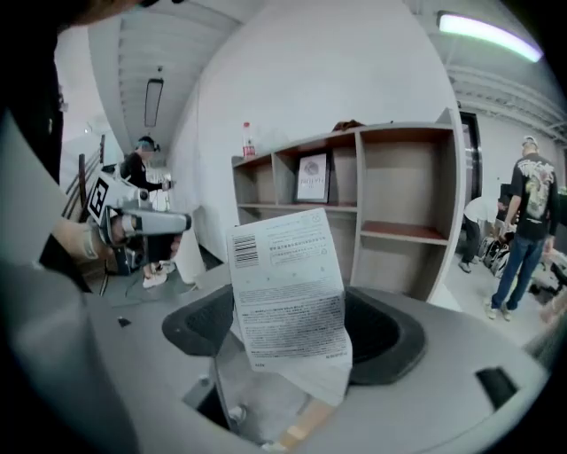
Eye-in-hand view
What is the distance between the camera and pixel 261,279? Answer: About 9.3 cm from the camera.
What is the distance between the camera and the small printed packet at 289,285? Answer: About 8.9 cm from the camera.
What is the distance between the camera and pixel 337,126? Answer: About 31.4 cm from the camera.
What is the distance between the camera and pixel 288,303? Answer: About 8.7 cm from the camera.
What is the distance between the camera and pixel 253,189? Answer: About 79.2 cm from the camera.
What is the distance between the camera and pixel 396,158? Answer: About 33.3 cm from the camera.
